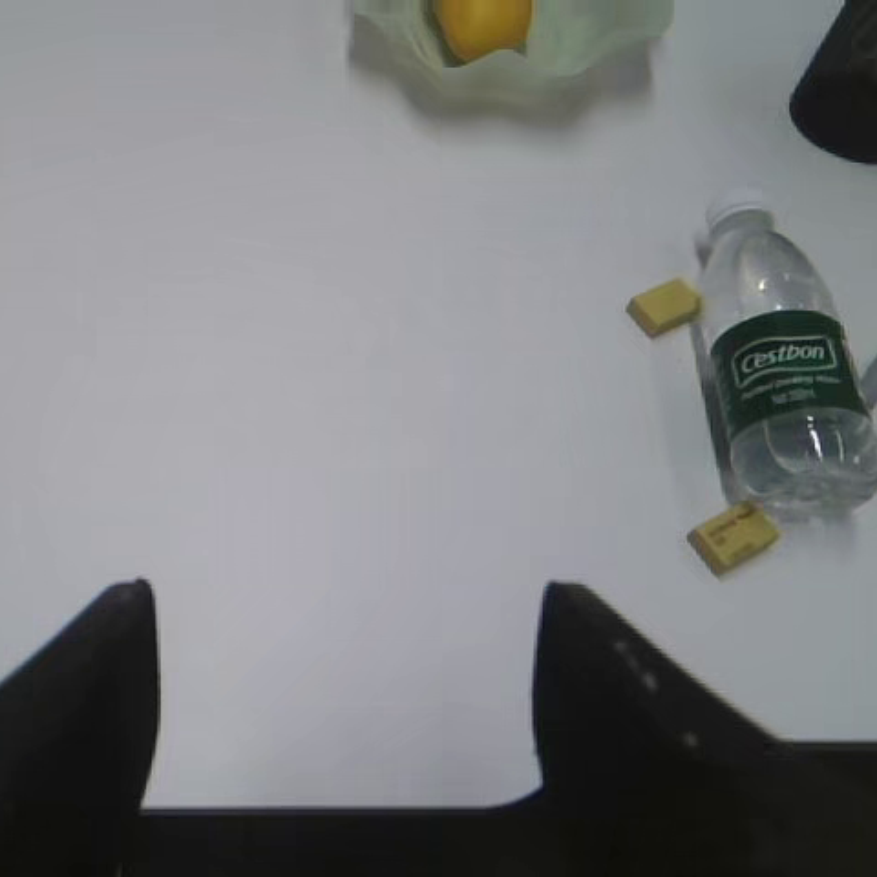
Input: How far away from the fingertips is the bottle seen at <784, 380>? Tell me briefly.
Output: Right now, the bottle seen at <784, 380> is 34.0cm from the gripper tips.
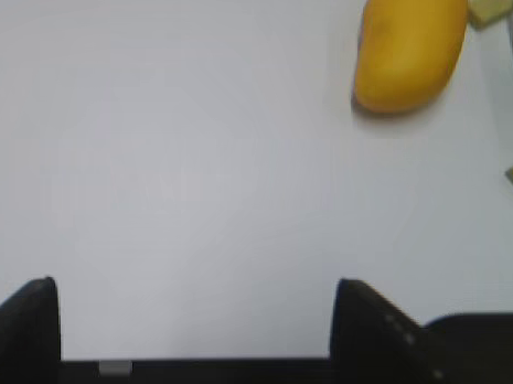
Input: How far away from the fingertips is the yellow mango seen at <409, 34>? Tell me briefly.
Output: Right now, the yellow mango seen at <409, 34> is 28.0cm from the gripper tips.
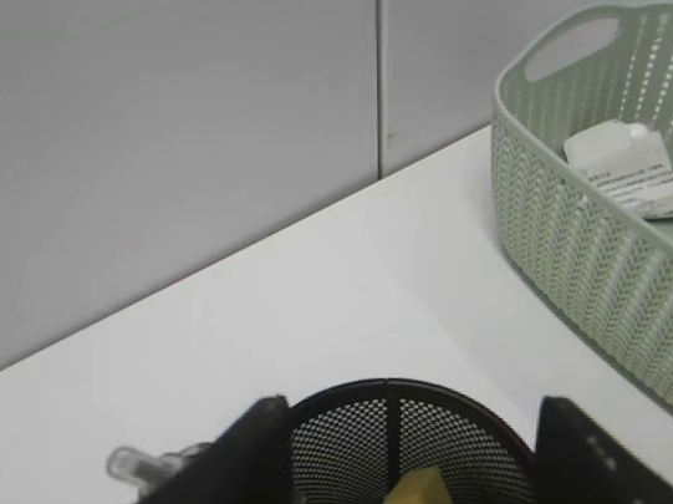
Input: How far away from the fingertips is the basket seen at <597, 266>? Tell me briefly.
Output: Right now, the basket seen at <597, 266> is 14.7cm from the gripper tips.
